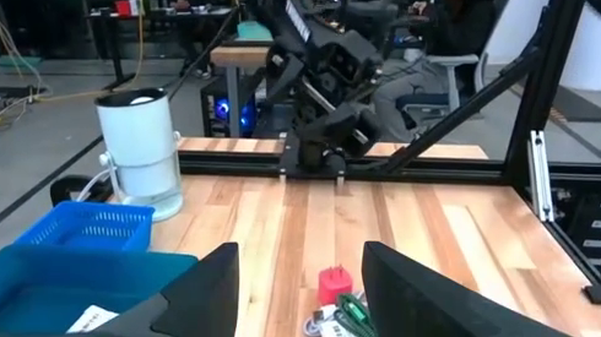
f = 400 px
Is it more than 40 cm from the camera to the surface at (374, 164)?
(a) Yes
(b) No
(a) Yes

